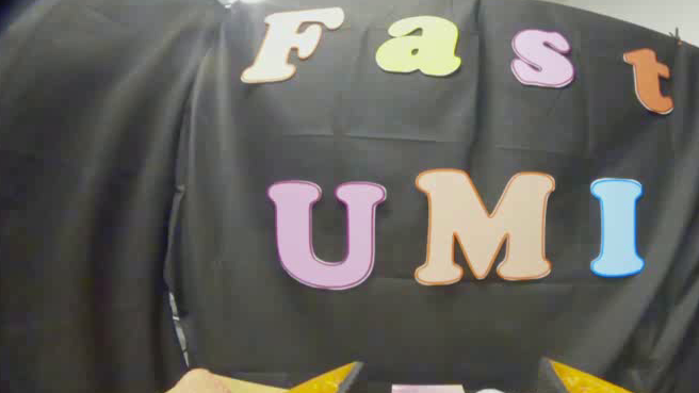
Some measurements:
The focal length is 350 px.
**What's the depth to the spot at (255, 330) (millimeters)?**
Close to 917 millimeters.

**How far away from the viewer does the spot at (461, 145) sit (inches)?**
Looks like 34.2 inches.

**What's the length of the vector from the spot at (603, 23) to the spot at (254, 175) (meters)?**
Roughly 1.256 meters.

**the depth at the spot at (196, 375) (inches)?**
The camera is 25.0 inches from the spot at (196, 375).

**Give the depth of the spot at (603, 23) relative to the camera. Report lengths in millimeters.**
That's 833 millimeters.

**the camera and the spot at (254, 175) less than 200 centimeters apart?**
yep

